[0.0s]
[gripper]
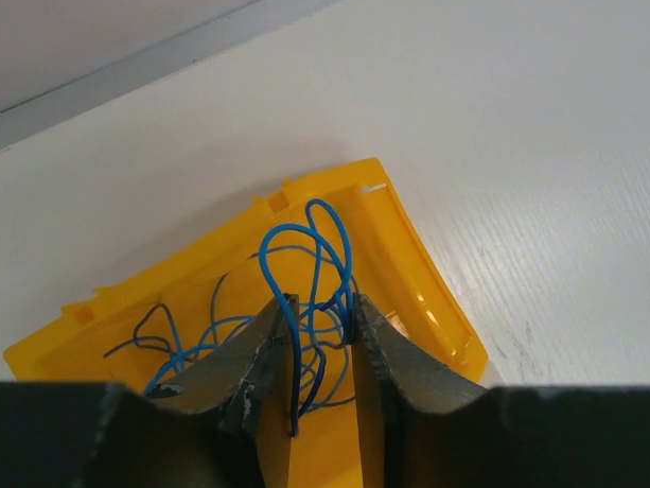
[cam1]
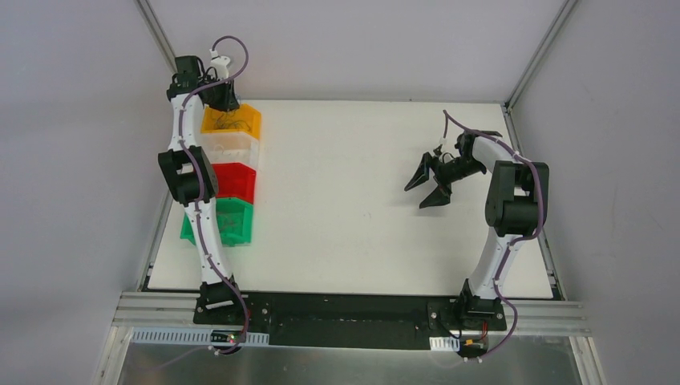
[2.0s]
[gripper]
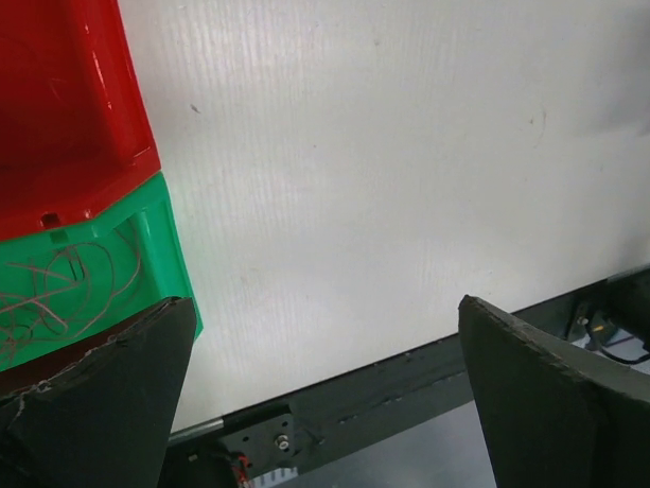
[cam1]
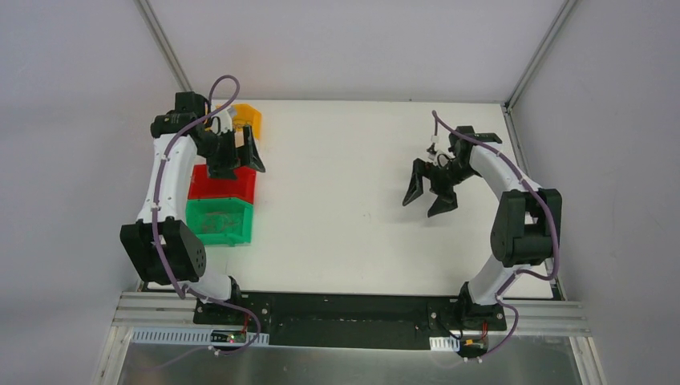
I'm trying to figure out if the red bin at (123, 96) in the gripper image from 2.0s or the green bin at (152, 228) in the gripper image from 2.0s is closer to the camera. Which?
The red bin
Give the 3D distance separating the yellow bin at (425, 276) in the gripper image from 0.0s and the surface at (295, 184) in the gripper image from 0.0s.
3.3 inches
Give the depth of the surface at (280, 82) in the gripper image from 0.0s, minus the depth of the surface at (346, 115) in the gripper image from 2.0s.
-2.8 inches
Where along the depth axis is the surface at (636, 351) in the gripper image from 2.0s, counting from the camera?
28.0 inches
